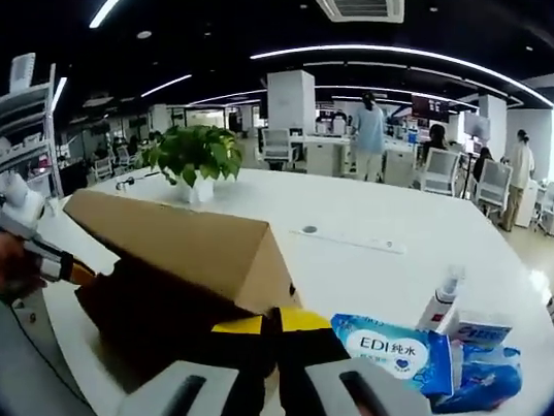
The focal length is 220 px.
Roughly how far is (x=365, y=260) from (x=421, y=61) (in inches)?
193.62

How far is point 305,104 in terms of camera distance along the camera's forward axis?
509.0 centimetres

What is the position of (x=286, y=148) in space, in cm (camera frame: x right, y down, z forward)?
(14.7, -93.6, 331.3)

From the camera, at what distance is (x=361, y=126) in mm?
2397

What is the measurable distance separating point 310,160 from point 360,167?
849 mm

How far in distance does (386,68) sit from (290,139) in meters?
3.264

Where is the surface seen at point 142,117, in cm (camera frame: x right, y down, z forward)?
(-399.6, -276.5, 522.1)

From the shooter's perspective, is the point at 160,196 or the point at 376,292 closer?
the point at 376,292

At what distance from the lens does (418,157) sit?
7.344 ft

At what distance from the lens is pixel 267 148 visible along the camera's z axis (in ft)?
11.138

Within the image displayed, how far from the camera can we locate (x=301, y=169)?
11.616 ft

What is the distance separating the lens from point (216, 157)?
2.187 feet

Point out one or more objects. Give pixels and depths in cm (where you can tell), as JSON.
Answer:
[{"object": "box", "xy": [183, 248]}, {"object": "clear spray bottle", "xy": [442, 299]}, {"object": "blue wipes pack", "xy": [392, 354], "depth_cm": 18.3}, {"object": "small carton", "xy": [477, 333]}, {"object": "power strip", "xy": [348, 240], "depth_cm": 50.9}]

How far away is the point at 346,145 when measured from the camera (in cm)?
302.3

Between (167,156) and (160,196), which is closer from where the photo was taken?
(167,156)

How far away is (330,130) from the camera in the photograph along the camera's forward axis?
16.711ft

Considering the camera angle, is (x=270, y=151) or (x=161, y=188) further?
(x=270, y=151)

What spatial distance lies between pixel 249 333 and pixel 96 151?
661.6 cm
